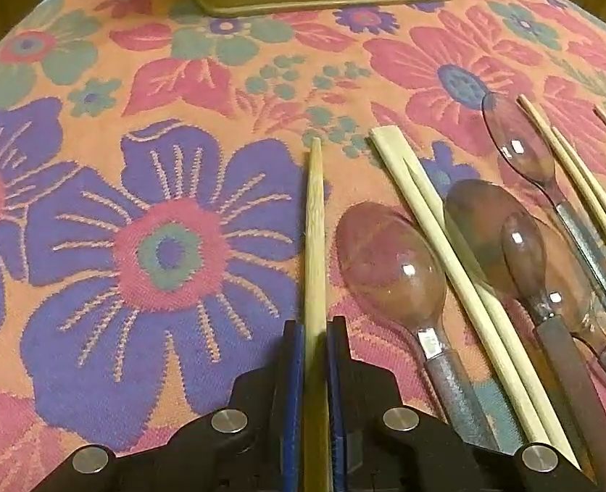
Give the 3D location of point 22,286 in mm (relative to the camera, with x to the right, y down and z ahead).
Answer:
(-96, 15, 130)

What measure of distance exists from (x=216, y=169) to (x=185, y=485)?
124 mm

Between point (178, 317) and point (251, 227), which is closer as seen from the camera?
point (178, 317)

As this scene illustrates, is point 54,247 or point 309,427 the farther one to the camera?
point 54,247

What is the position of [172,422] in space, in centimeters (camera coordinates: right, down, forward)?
(-3.7, 5.0, 11.6)

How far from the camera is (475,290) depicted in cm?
14.5

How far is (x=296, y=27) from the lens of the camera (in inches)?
9.04

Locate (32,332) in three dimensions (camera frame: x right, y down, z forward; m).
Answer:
(-0.087, 0.029, 0.123)

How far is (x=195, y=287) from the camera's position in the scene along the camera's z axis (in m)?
0.140

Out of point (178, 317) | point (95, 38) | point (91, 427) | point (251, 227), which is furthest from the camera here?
point (95, 38)

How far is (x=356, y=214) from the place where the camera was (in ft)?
0.534

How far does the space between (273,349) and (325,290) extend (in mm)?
26

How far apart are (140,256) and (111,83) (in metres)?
0.099

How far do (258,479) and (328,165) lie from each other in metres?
0.128

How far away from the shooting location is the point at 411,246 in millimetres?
157

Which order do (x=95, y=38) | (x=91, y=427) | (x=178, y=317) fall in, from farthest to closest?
(x=95, y=38) → (x=178, y=317) → (x=91, y=427)

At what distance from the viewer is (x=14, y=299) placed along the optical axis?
0.127 m

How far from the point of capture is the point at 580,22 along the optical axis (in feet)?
1.026

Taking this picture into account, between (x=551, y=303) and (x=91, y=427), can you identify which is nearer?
(x=91, y=427)

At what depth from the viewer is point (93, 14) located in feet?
0.728

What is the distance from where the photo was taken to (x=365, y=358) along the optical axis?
0.441 ft

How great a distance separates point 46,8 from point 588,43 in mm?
415

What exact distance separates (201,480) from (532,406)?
111 mm
